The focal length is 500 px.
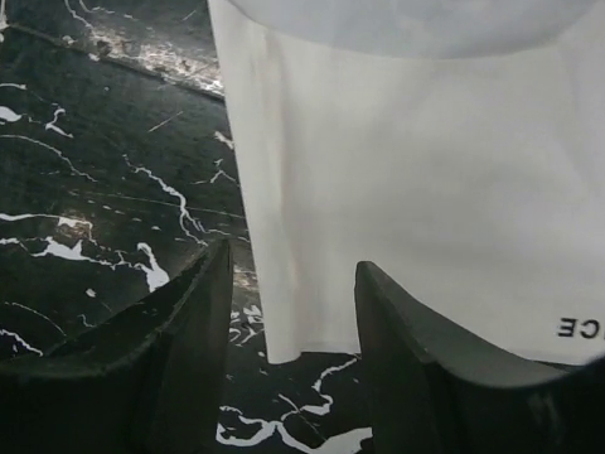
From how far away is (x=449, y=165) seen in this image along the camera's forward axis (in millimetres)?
171

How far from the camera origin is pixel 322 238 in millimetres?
184

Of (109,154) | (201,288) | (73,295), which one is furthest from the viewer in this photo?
(73,295)

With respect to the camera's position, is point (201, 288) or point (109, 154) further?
point (109, 154)

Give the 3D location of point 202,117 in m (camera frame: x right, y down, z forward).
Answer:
(-0.036, -0.039, 0.175)

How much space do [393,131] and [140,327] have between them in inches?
4.39

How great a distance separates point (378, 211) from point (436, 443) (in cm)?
12.1

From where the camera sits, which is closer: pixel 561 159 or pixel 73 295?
pixel 561 159

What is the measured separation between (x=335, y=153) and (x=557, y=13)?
83 millimetres

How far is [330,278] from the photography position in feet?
0.617

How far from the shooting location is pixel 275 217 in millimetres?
183

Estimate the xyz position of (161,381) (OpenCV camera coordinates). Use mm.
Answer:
(-21, 23, 74)

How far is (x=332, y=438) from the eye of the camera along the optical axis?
8.34 inches

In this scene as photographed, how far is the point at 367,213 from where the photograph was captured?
179 millimetres

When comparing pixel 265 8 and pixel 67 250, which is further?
pixel 67 250

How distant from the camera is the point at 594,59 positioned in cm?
15.7

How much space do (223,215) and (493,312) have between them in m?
0.107

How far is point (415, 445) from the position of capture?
7.4cm

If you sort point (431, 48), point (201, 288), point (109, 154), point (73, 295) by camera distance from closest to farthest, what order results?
point (201, 288) < point (431, 48) < point (109, 154) < point (73, 295)

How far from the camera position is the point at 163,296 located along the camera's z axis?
0.111 meters

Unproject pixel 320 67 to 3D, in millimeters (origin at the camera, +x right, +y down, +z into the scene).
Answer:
(6, -54, 166)

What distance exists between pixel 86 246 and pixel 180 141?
60 millimetres
